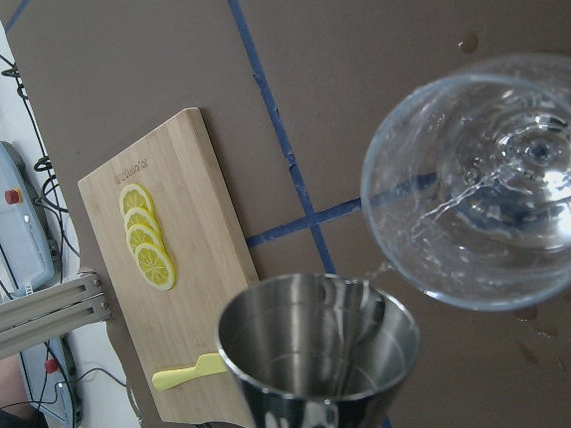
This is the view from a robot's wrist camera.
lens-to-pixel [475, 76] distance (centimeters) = 13.4
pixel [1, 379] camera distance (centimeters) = 121.2
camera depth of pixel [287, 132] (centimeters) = 39.6
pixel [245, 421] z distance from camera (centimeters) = 48.7
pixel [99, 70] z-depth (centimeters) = 53.8
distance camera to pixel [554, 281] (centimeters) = 12.5
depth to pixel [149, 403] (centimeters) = 62.7
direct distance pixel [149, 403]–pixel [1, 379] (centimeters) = 84.3
